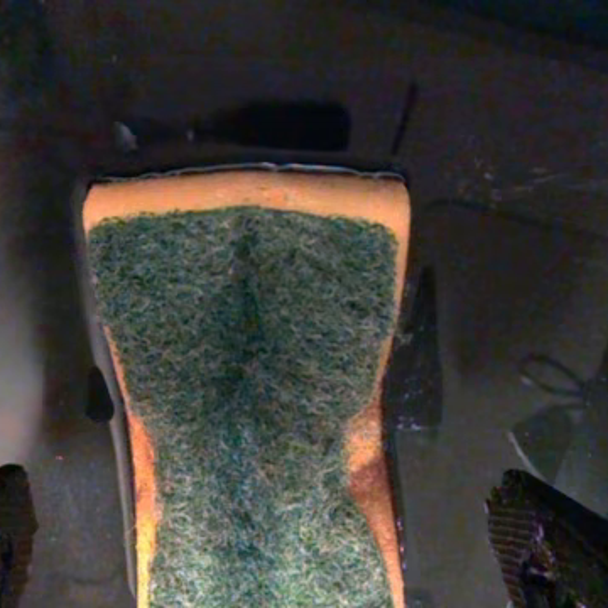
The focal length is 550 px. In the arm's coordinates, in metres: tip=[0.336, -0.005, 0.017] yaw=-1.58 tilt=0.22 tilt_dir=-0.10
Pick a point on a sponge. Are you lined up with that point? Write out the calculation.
Sponge: at (245, 406)
Where the gripper would land: (257, 499)
Offset right in the picture ≈ -0.002 m
Offset up in the picture ≈ 0.018 m
Picture right, in the arm's axes = (cos(yaw), sin(yaw)) = (cos(-1.58), sin(-1.58)) = (-0.009, -1.000)
Picture up, in the arm's axes = (-sin(yaw), cos(yaw)) = (1.000, -0.009)
Move = offset right × picture right + offset up × picture up = -0.002 × (-0.009, -1.000) + 0.018 × (1.000, -0.009) = (0.018, 0.002) m
Goal = tip + move = (0.336, -0.005) + (0.018, 0.002) = (0.354, -0.003) m
Distance to move = √(0.018² + 0.002²) = 0.018 m
Lined up (within 0.02 m)? 0.018 < 0.02, so yes
